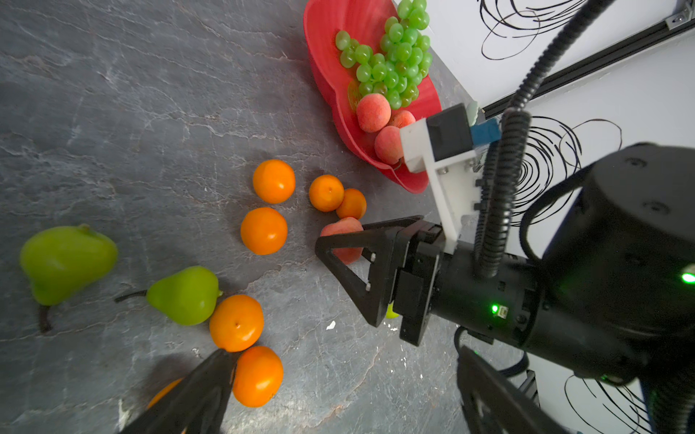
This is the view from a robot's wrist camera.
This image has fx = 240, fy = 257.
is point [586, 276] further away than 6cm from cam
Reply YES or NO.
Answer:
YES
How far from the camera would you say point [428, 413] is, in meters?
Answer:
0.307m
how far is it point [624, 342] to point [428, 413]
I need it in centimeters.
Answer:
25.2cm
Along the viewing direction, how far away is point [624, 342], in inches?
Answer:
4.9in
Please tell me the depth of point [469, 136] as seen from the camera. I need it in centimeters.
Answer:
14.7cm
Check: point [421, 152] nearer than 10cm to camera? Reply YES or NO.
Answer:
NO
